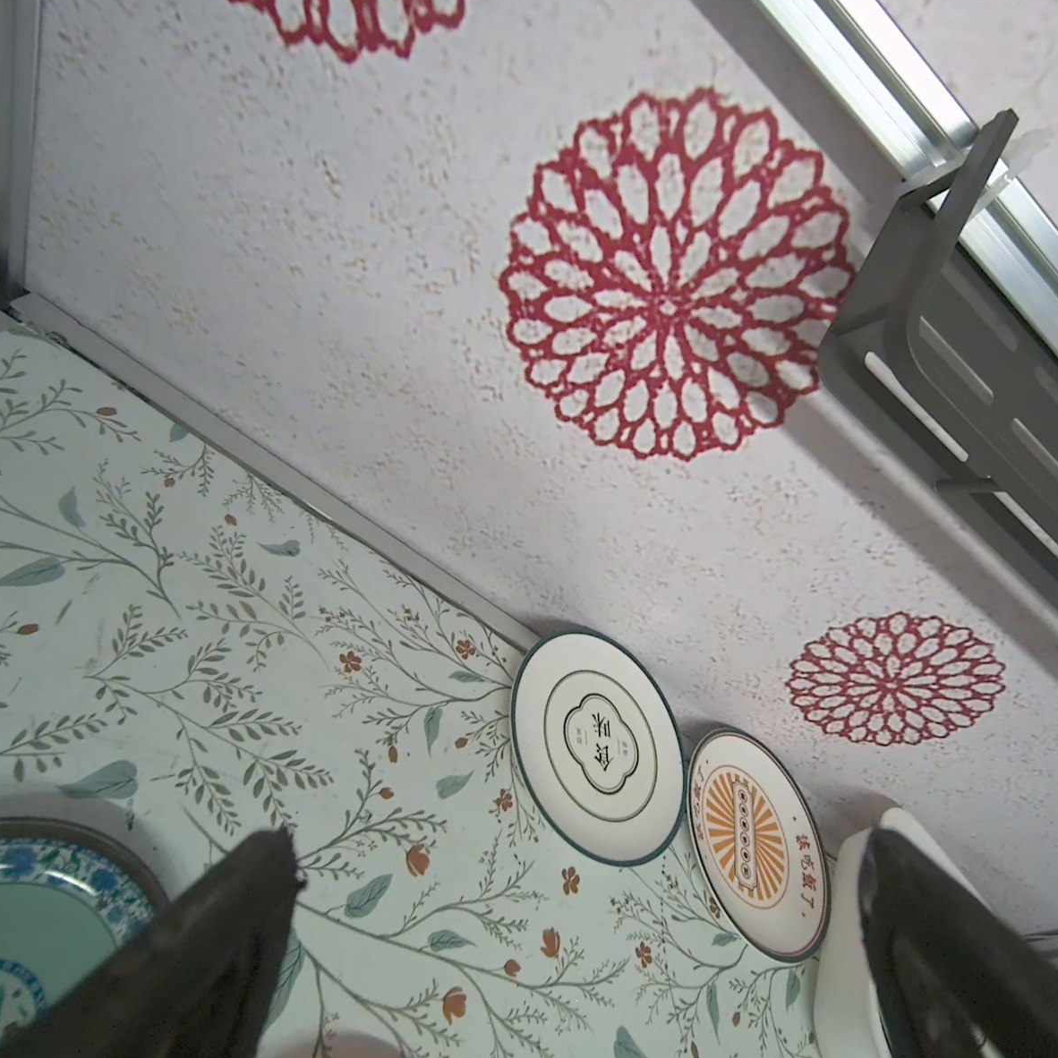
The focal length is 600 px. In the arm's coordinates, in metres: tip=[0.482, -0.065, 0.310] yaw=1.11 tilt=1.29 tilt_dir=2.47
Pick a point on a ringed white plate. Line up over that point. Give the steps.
Ringed white plate: at (592, 720)
Going straight down, the gripper lands at: (180, 1038)
Error right in the picture ≈ 0.236 m
Error up in the picture ≈ 0.206 m
Picture right, in the arm's axes = (cos(yaw), sin(yaw)) = (cos(1.11), sin(1.11)) = (0.445, 0.896)
Picture up, in the arm's axes = (-sin(yaw), cos(yaw)) = (-0.896, 0.445)
Move = error right × picture right + error up × picture up = 0.236 × (0.445, 0.896) + 0.206 × (-0.896, 0.445) = (-0.080, 0.303) m
Goal = tip + move = (0.482, -0.065) + (-0.080, 0.303) = (0.402, 0.238) m
Distance to move = √((-0.080)² + 0.303²) = 0.313 m
Lined up before moving (within 0.02 m)? 0.313 ≥ 0.02, so no
